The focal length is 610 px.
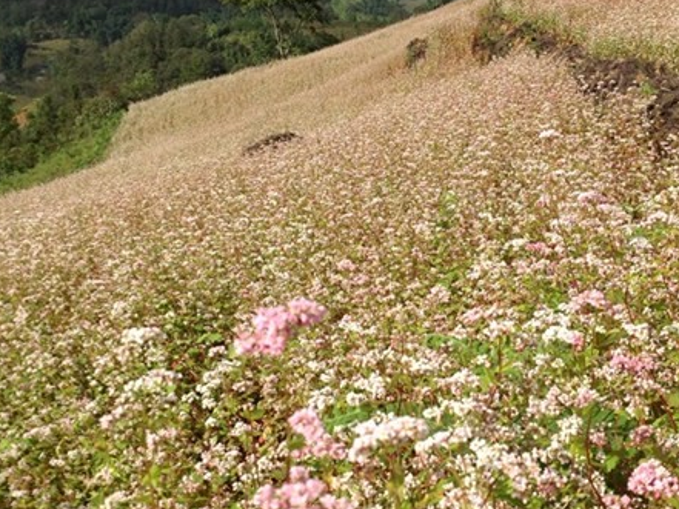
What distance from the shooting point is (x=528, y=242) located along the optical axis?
21.0ft

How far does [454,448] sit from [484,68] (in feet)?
61.0

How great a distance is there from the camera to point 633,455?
3233mm

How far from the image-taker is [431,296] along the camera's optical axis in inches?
209

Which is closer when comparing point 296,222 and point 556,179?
point 556,179

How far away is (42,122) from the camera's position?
59698 mm

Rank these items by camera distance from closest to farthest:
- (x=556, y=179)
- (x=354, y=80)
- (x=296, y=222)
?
(x=556, y=179)
(x=296, y=222)
(x=354, y=80)

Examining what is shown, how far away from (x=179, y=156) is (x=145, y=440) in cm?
2187

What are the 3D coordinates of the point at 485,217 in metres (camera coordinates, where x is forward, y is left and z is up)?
(7.11, -1.74, 0.44)

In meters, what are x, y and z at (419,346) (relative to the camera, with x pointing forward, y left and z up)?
(4.54, -0.61, -0.69)

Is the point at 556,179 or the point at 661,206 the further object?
the point at 556,179

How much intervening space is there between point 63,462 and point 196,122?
33976 mm

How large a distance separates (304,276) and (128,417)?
11.7ft

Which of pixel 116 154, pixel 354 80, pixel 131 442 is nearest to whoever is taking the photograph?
pixel 131 442

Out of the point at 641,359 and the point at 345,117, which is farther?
the point at 345,117

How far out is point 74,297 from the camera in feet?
28.6

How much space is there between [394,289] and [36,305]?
539cm

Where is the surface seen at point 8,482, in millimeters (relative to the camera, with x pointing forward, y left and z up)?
(5197, 2684, -1859)

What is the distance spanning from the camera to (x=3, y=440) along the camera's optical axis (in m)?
5.49

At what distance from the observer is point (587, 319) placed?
3.84m

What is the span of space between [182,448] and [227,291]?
3.44m

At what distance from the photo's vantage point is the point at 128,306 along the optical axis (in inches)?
274

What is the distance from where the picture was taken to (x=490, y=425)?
3.00 m
